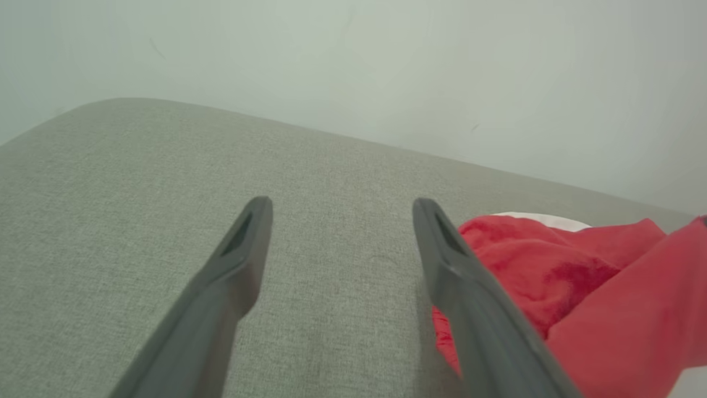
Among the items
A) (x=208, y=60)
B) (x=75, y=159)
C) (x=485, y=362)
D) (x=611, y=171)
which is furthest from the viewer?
(x=611, y=171)

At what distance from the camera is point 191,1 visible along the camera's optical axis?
51.3 cm

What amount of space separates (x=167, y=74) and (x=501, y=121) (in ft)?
1.934

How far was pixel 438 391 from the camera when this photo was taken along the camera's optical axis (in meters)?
0.203

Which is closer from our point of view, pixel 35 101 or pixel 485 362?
pixel 485 362

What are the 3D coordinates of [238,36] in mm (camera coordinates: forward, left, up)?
(543, 187, 264)

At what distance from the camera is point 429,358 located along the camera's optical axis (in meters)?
0.216

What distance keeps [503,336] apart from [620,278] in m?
0.216

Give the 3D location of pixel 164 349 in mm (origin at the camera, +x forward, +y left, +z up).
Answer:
(61, 33, -26)

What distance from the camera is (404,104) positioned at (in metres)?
0.613

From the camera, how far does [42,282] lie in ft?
0.636

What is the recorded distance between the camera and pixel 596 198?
48.4 cm

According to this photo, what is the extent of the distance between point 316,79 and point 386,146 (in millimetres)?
217

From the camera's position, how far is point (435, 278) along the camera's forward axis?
3.51 inches

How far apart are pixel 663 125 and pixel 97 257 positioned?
2.814ft

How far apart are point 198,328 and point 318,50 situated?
56.2 cm

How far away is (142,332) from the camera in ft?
0.613

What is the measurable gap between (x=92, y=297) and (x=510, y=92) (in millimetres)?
634

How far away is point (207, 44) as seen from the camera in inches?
21.55

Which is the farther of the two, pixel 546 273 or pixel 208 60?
pixel 208 60

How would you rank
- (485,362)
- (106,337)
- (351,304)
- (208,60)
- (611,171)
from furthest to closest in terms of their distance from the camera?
(611,171) > (208,60) > (351,304) > (106,337) > (485,362)

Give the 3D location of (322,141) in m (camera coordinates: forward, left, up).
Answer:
(0.421, 0.038, 0.069)

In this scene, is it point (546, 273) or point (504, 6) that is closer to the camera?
point (546, 273)
